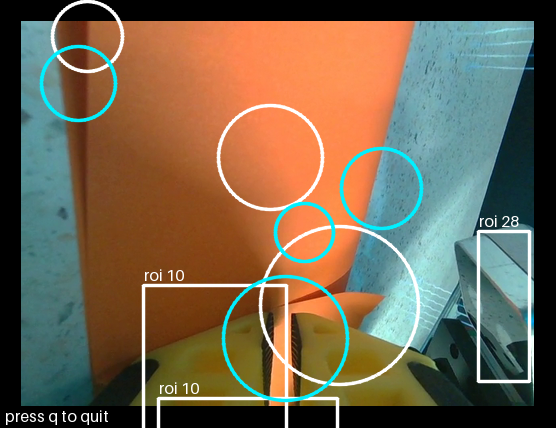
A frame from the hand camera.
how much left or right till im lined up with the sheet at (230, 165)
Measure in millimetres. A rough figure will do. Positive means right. -11
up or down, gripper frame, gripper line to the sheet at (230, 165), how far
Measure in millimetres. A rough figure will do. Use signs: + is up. +51
